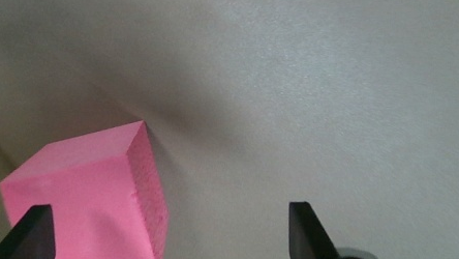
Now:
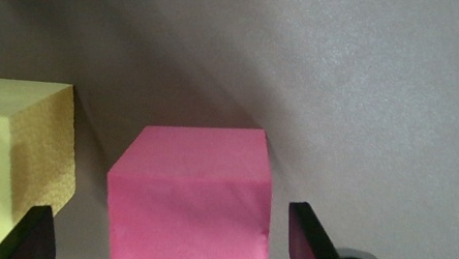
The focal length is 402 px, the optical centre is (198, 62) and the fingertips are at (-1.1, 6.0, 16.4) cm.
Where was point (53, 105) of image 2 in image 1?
out of view
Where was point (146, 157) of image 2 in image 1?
[36, 164]
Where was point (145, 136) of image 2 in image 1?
[43, 150]
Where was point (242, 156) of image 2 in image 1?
[113, 142]
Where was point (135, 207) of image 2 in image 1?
[27, 205]
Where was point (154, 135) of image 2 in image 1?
[50, 148]
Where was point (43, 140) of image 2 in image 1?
out of view
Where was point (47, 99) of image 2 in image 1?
out of view
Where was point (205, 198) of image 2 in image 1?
[80, 181]
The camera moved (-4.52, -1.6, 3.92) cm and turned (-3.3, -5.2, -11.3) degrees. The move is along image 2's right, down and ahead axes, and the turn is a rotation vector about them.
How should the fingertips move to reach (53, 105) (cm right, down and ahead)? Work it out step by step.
Same point in image 1: out of view, so can't triangulate
Depth ≈ 18.1 cm
Right of the camera = (x − centre x) × depth ÷ focal length = (53 − 198) × 18.1 ÷ 402 = -6.5 cm
Down from the camera = (y − centre y) × depth ÷ focal length = (105 − 62) × 18.1 ÷ 402 = 1.9 cm
From the fingertips = (right, down, depth) − fingertips = (-6.5, 1.9, 18.1) − (-1.1, 6.0, 16.4) = (-5.4, -4.1, 1.7) cm
Between the fingers? no
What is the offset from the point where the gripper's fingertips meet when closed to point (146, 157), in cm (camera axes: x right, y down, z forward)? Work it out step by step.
Same point in image 1: (36, 164)
Lens distortion: small
With the camera's turn undone = (36, 164) rotated by (3.3, 5.2, 11.3) degrees = (65, 108)
Disparity in x = 65 − 146 = -81 px
Pixels from centre = 65 − 198 = -133 px
Depth = (focal length × move right − pixels from centre × move ahead) ÷ disparity = (402 × (-4.52) − (-133) × 3.92) ÷ (-81) = (-1817.04 − (-521.36)) ÷ (-81) = -1295.68 ÷ (-81) = 16.0 cm
Right of the camera = (x − centre x) × depth ÷ focal length = (146 − 198) × 16.0 ÷ 402 = -2.1 cm
Down from the camera = (y − centre y) × depth ÷ focal length = (157 − 62) × 16.0 ÷ 402 = 3.8 cm
From the fingertips = (right, down, depth) − fingertips = (-2.1, 3.8, 16.0) − (-1.1, 6.0, 16.4) = (-1.0, -2.2, -0.4) cm
Between the fingers? no
